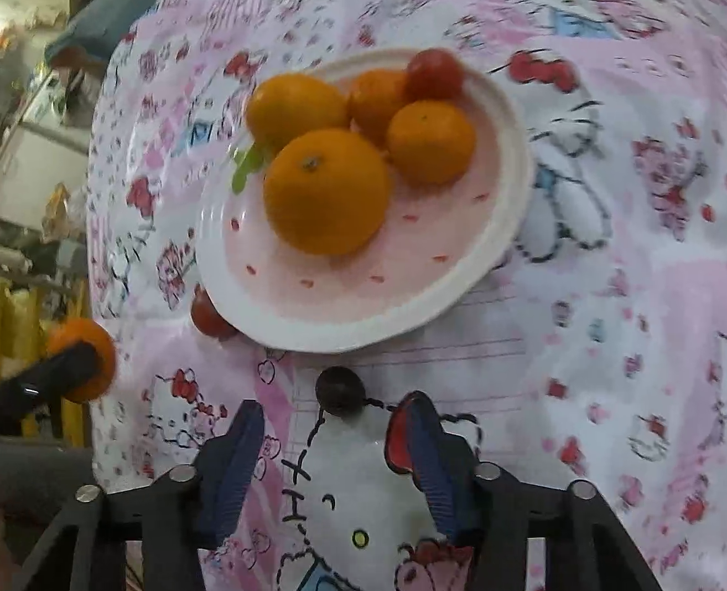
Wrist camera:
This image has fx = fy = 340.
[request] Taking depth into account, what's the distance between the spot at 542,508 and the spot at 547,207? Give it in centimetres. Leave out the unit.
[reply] 11.8
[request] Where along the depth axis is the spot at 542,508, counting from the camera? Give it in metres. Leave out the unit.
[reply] 0.064
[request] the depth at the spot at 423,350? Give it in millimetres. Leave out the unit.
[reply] 147
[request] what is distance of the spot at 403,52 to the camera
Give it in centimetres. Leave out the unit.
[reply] 17.5
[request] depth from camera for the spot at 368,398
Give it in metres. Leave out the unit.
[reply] 0.153
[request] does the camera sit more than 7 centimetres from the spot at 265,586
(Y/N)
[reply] Y
